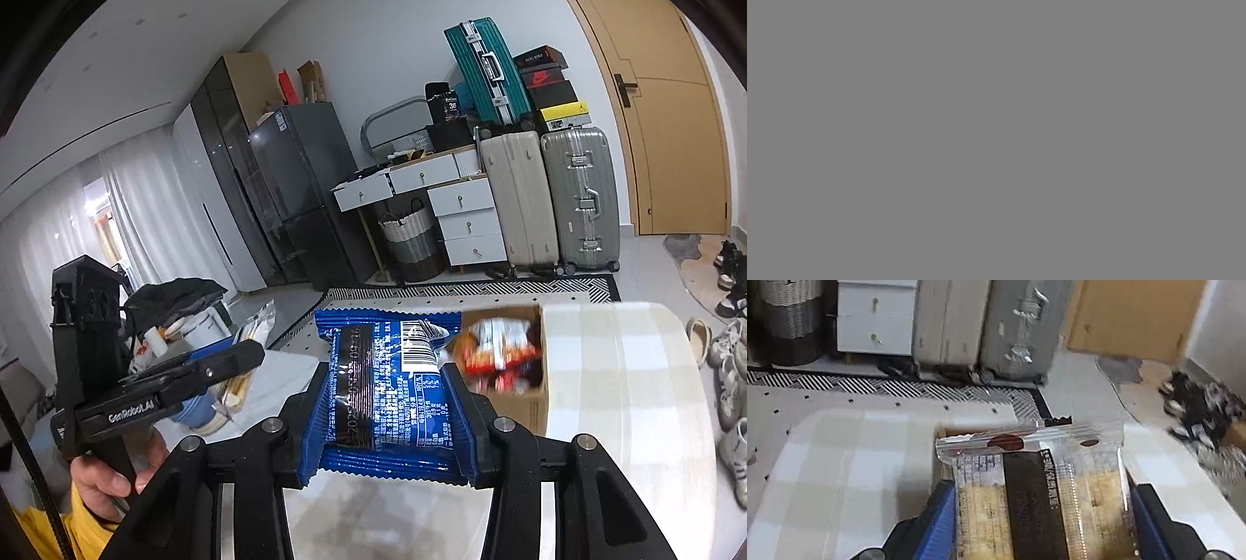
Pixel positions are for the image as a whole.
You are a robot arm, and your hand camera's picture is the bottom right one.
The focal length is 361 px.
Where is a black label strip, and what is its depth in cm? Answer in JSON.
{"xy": [1043, 543], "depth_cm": 11.0}
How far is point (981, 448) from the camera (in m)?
0.13
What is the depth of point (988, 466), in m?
0.13
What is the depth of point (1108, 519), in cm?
11.4
